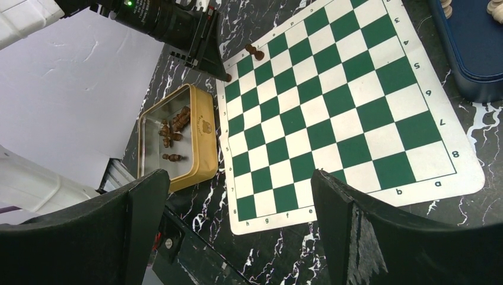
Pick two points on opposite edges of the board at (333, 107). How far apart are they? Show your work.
Actual size ≈ 33.9 cm
Opposite edges: (221, 127), (442, 88)
Size in the image = √((442 − 221)² + (127 − 88)²) = 224 px
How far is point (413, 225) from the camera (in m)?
0.07
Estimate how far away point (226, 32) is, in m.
0.54
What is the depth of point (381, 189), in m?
0.30
